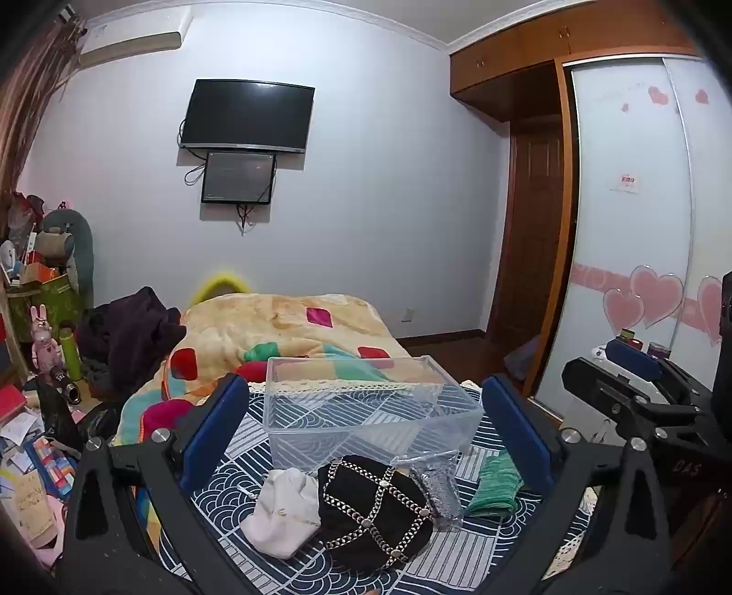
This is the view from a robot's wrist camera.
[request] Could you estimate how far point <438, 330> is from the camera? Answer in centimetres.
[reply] I'd estimate 224.4 centimetres.
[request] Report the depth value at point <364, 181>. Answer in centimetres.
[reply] 165.5 centimetres, roughly.
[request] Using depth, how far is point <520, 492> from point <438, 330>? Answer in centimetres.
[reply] Close to 204.4 centimetres.
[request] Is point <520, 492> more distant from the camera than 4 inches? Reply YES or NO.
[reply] YES
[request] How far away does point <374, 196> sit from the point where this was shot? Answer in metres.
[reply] I'd say 1.710 metres.
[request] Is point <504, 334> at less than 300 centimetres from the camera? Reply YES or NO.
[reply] YES
